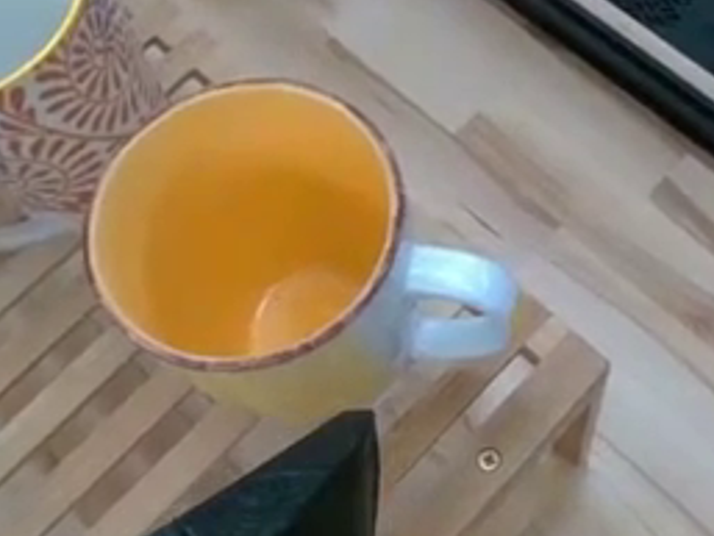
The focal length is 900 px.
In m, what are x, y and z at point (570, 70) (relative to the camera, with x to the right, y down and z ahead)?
(0.138, -0.126, 0.567)

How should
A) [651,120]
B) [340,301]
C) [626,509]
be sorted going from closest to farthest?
[340,301]
[626,509]
[651,120]

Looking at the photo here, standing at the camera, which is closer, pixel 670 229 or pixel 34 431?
pixel 34 431

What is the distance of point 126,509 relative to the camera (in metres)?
0.336

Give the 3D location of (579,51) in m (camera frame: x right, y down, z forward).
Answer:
(0.143, -0.138, 0.565)

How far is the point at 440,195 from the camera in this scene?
548mm

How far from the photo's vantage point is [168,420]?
347mm

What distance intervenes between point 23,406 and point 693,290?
0.343 m

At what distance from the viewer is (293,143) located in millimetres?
277

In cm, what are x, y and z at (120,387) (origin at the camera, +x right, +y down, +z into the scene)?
(-8.7, 4.5, 35.6)

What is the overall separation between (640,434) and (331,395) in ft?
0.844

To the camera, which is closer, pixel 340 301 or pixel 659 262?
pixel 340 301

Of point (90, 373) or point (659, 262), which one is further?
point (659, 262)

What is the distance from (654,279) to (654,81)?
0.128 metres

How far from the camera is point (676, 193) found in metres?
0.518

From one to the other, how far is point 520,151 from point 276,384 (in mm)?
344

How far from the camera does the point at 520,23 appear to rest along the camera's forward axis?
589mm

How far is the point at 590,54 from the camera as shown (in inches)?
22.06

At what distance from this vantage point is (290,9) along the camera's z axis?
0.628 metres

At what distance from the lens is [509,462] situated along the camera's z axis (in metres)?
0.312

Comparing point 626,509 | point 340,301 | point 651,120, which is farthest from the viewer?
point 651,120

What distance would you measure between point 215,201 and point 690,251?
317 mm

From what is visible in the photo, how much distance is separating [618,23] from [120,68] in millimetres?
357
